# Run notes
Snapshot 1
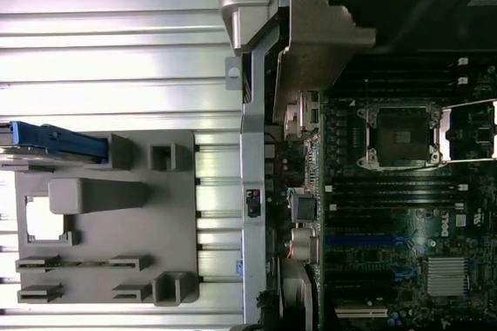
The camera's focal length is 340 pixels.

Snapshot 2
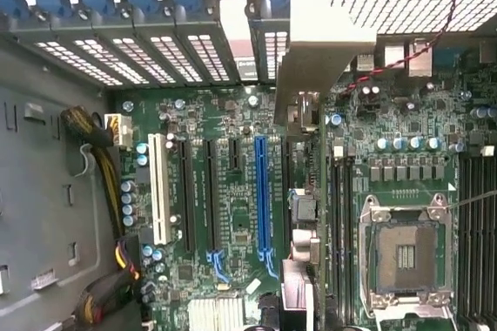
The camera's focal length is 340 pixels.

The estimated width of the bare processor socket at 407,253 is 7.8 centimetres.
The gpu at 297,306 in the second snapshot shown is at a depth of 12.3 centimetres.
